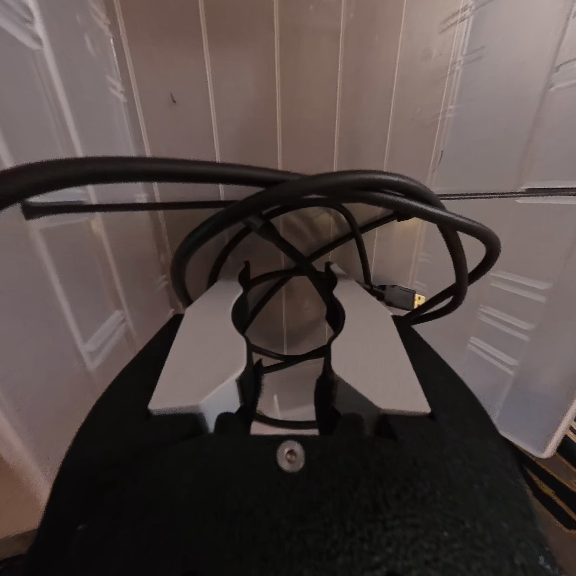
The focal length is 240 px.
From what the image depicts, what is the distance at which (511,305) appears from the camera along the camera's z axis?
0.135 m

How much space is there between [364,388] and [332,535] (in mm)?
33

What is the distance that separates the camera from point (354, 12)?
12.3 centimetres

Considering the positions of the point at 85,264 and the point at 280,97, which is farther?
the point at 280,97

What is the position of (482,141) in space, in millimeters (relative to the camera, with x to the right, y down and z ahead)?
(111, -83, 137)

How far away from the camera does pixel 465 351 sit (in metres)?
0.163

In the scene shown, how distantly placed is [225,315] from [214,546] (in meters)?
0.063

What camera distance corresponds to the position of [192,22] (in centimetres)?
11.1

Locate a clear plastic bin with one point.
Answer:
(514,311)

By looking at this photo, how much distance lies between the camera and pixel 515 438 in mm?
142

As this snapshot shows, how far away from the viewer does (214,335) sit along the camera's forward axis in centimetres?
8.4

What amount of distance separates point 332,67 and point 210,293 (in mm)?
136

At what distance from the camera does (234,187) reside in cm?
14.0

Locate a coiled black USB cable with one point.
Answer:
(367,190)

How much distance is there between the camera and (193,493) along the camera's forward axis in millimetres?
45

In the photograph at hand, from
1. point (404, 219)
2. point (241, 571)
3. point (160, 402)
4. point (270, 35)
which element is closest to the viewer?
point (241, 571)

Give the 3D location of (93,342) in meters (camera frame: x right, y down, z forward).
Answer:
(-0.068, 0.019, 0.084)

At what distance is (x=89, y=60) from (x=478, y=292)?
0.222 m

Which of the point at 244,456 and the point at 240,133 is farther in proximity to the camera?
the point at 240,133
